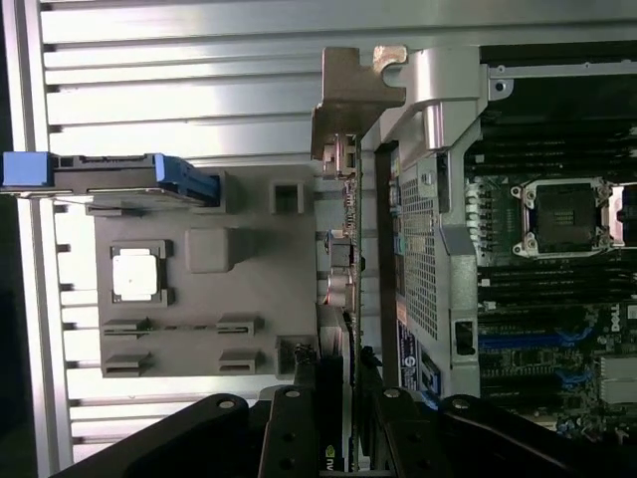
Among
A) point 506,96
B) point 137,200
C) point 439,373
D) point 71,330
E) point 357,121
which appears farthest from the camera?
point 71,330

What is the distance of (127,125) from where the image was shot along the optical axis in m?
0.389

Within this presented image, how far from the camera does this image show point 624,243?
0.373 m

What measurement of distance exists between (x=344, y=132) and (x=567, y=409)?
1.294 ft

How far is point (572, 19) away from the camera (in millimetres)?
380

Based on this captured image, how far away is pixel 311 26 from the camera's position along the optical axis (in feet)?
1.256

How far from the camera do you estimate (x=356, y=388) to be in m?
0.127

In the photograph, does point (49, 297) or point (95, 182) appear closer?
point (95, 182)

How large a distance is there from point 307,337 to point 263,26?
30.9 cm

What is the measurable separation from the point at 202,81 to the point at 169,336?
0.255m

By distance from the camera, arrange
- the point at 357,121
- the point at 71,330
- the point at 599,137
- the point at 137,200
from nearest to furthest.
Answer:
the point at 357,121 < the point at 137,200 < the point at 599,137 < the point at 71,330

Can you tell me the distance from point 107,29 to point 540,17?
42.8 centimetres

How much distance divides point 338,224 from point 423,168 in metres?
0.162

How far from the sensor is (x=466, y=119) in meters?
0.225

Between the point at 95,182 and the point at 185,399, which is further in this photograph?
the point at 185,399

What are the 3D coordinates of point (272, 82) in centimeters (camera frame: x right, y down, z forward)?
(-4.5, -15.9, 38.6)

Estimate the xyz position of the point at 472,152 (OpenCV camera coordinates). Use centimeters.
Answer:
(14.4, -8.5, 36.4)

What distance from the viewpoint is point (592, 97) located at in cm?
27.9

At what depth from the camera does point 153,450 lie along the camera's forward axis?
7.9 centimetres

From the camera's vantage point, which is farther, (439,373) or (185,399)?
(185,399)

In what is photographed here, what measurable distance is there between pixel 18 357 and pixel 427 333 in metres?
0.406

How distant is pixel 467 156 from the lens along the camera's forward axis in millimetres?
366

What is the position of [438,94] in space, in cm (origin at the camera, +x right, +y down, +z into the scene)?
(6.9, -8.5, 22.2)
